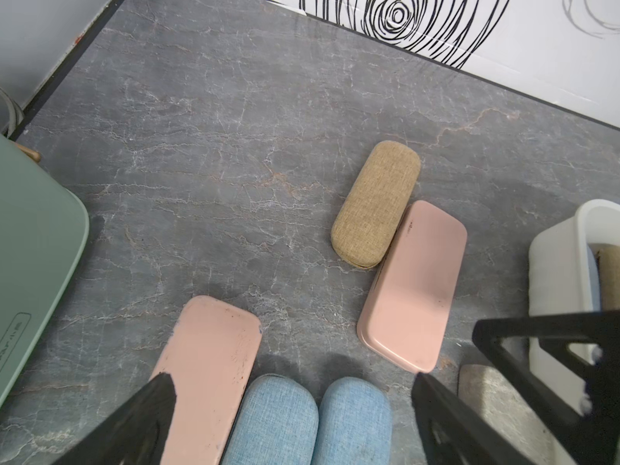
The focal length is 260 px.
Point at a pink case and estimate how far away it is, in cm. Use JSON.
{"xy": [402, 323], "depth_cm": 23.8}
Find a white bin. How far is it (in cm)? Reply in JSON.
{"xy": [603, 223], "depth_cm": 29.2}
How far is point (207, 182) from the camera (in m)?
0.284
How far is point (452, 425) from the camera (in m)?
0.072
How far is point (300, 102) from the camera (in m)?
0.348
